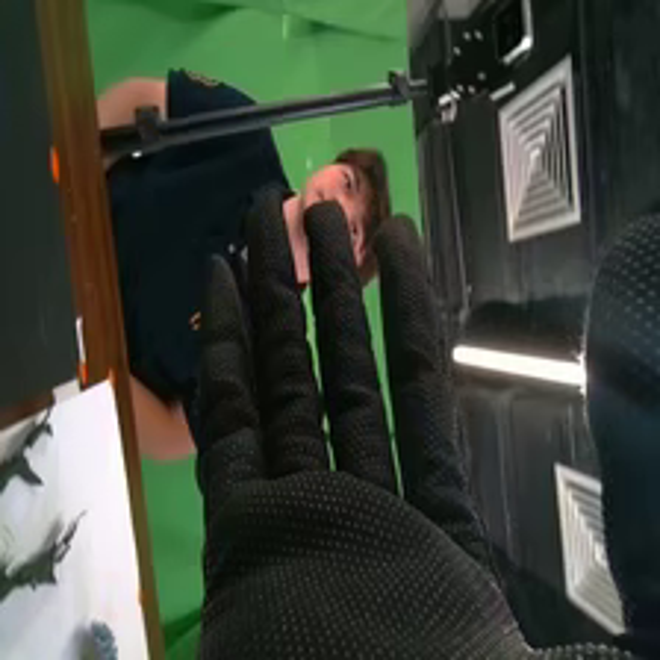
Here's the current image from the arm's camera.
Between the spot at x=484, y=422 and the spot at x=517, y=446, what's the distance, in feet?
I'd say 0.6 ft.

Quick one: depth of the white sheet seen at x=75, y=508, in feet?
Depth: 0.9 ft.

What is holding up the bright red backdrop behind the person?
The backdrop behind the person is green, not red, and I can't tell what is holding it up.

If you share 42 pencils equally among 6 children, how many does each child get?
Each child gets 7 pencils.

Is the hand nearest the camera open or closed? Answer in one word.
Open

Please estimate how far the spot at x=278, y=89 lies from the white sheet seen at x=75, y=508. (Unit: feet)
roughly 4.3 ft

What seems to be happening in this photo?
Someone seems to be holding a gloved hand up in front of the camera, perhaps to test or adjust it.

From where this photo was taken, how far away is the spot at x=484, y=422, in feet?
5.8 ft or so.

